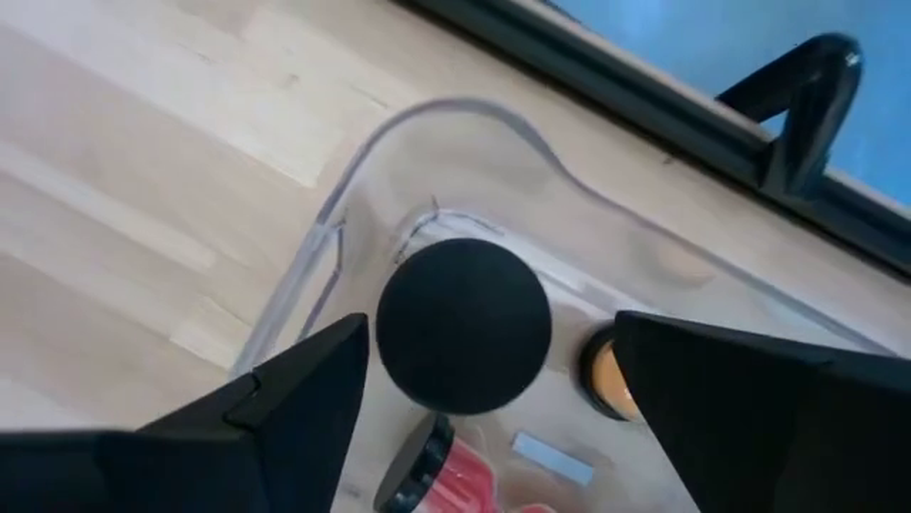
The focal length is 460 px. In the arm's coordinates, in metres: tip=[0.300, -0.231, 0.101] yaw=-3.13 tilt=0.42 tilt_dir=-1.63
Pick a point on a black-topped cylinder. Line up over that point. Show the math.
Black-topped cylinder: at (463, 324)
Where the gripper would land: (495, 330)
Offset right in the image ~ -0.008 m
Offset up in the image ~ 0.002 m
Image right, in the arm's axes = (cos(yaw), sin(yaw)) = (cos(-3.13), sin(-3.13)) = (-1.000, -0.012)
Image up, in the arm's axes = (-sin(yaw), cos(yaw)) = (0.012, -1.000)
Move = offset right * image right + offset up * image up = -0.008 * (-1.000, -0.012) + 0.002 * (0.012, -1.000) = (0.008, -0.002) m
Goal = tip + move = (0.300, -0.231) + (0.008, -0.002) = (0.308, -0.233) m
Distance to move = sqrt(0.008**2 + (-0.002)**2) = 0.008 m
Lined up before the move (within 0.02 m)? 0.008 < 0.02, so yes
